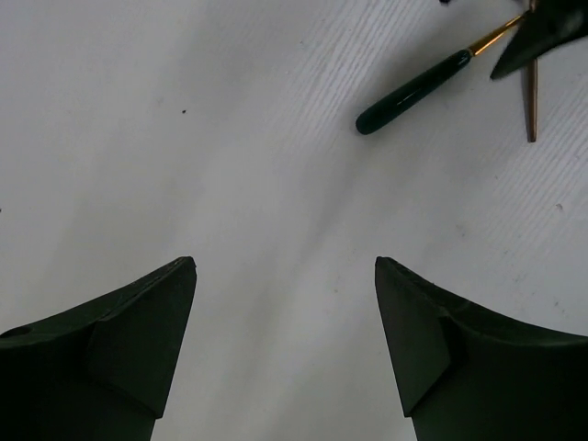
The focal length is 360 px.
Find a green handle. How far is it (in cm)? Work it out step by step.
Position in the image: (413, 92)
Edge pixels: (357, 128), (471, 55)
Size in the image = sqrt((471 - 357)^2 + (128 - 55)^2) = 135 px
Physical size: about 8.7 cm
Depth = focal length * physical size / size in the image = 360 * 8.7 / 135 = 23.2 cm
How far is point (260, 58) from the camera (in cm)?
25.8
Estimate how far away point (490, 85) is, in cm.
23.7
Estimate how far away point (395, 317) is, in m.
0.12
